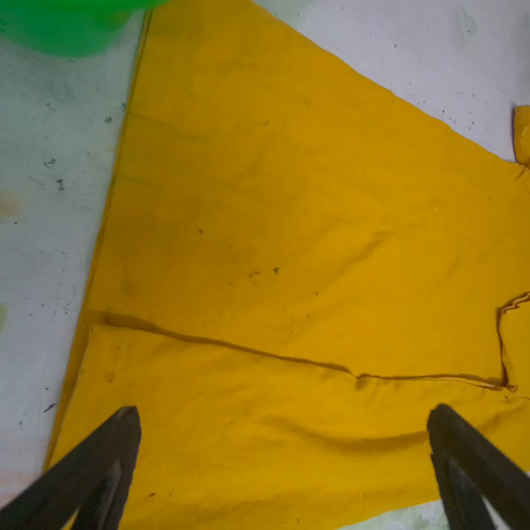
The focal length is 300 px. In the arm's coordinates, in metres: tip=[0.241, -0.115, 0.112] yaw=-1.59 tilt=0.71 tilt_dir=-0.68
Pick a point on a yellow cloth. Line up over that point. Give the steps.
Yellow cloth: pixel (321, 244)
Spot straight below the gripper: (208, 356)
Offset right in the image ≈ 0.084 m
Offset up in the image ≈ 0.069 m
Image right, in the arm's axes = (cos(yaw), sin(yaw)) = (cos(-1.59), sin(-1.59)) = (-0.019, -1.000)
Image up, in the arm's axes = (-sin(yaw), cos(yaw)) = (1.000, -0.019)
Move = offset right × image right + offset up × image up = 0.084 × (-0.019, -1.000) + 0.069 × (1.000, -0.019) = (0.067, -0.085) m
Target = tip + move = (0.241, -0.115) + (0.067, -0.085) = (0.308, -0.200) m
Distance to move = √(0.067² + (-0.085)²) = 0.108 m
Lined up already (within 0.02 m)? 0.108 ≥ 0.02, so no
